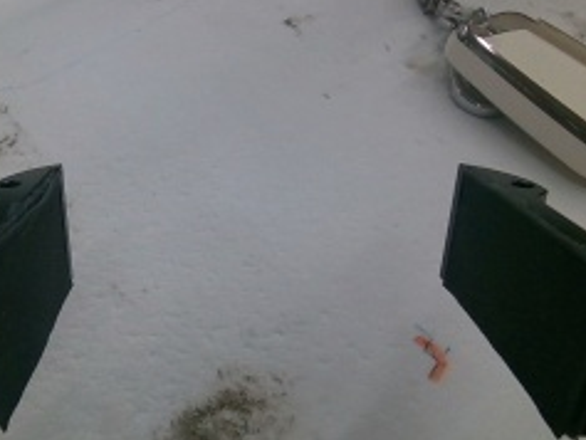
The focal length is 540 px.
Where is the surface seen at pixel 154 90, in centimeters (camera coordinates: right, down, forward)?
(-4.9, -4.6, 18.3)

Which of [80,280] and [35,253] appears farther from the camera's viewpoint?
[80,280]

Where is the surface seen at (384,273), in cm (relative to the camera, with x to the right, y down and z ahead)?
(2.4, 1.4, 15.1)

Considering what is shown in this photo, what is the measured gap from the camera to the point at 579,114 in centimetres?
17.0

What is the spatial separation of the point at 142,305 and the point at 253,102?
83 mm

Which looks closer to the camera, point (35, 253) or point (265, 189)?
point (35, 253)

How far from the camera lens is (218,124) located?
0.18m

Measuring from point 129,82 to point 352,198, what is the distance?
0.09m

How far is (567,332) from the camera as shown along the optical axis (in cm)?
8.0

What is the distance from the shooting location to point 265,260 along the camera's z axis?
0.488 feet

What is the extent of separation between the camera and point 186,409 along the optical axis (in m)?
0.12

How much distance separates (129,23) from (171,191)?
3.50 inches

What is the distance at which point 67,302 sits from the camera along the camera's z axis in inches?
5.25

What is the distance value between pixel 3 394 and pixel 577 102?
6.79 inches

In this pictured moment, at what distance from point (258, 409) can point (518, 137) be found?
12.4 cm

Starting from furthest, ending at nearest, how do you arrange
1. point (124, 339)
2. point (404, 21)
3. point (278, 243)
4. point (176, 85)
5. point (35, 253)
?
point (404, 21)
point (176, 85)
point (278, 243)
point (124, 339)
point (35, 253)

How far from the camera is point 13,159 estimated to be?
0.16 meters

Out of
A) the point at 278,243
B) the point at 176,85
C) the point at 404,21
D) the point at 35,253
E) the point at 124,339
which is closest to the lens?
the point at 35,253

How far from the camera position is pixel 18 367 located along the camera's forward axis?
7.5 cm

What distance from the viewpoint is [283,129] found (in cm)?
17.8

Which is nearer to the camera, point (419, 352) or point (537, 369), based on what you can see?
point (537, 369)

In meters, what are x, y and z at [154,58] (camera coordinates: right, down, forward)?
(-0.052, -0.061, 0.193)

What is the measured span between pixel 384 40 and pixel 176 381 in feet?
0.50
